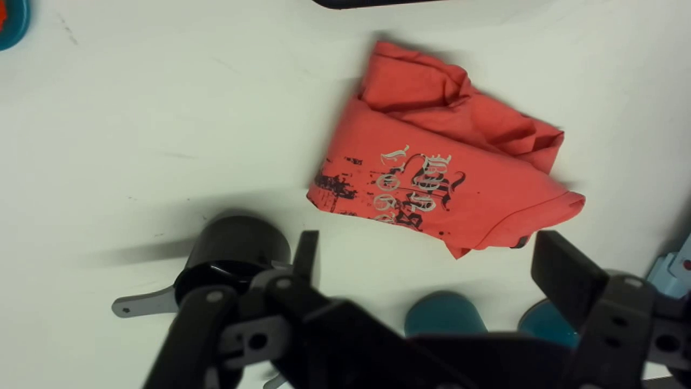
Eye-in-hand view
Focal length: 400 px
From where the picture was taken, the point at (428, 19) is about 35.5 centimetres away.
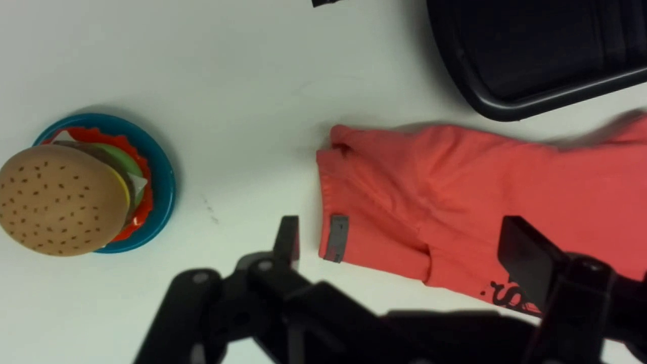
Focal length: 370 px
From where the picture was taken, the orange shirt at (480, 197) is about 26.9 centimetres away.
